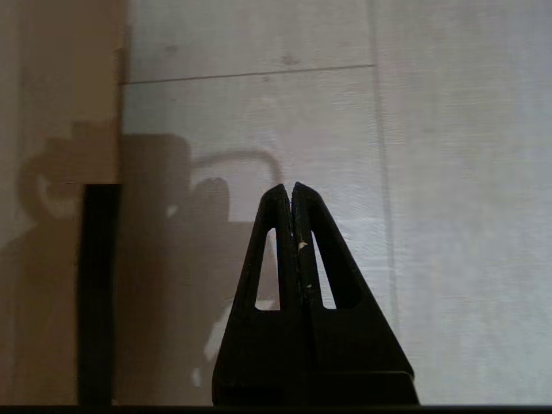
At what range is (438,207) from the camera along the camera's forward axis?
0.964 feet

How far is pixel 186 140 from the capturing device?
0.281 meters

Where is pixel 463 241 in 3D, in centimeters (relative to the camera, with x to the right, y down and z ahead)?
(14.7, 2.7, 29.5)

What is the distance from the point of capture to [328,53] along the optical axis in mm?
288

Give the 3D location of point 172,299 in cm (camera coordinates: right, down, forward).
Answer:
(-7.7, 6.9, 27.1)

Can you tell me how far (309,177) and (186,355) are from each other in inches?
6.32

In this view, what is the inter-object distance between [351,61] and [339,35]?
2.2 centimetres

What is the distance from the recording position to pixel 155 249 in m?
0.278

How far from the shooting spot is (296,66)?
11.26 inches

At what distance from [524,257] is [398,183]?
117 millimetres

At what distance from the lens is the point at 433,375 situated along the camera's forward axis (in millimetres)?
292

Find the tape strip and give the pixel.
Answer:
[96, 287]

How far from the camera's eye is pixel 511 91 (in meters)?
0.298

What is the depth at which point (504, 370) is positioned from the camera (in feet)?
0.972

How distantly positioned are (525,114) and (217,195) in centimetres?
25.1
